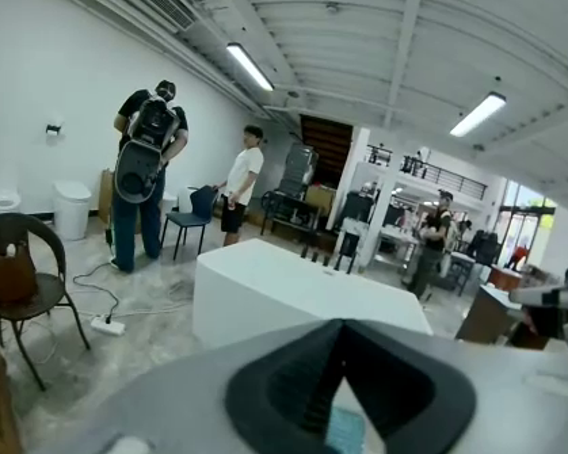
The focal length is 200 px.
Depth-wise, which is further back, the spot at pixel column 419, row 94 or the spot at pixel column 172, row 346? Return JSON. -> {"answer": "spot at pixel column 419, row 94"}
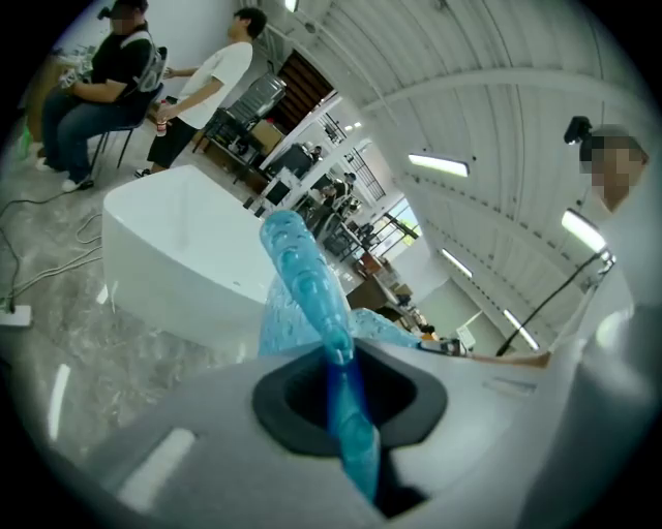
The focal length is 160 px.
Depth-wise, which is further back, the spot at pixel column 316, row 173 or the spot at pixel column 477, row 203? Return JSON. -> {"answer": "spot at pixel column 316, row 173"}
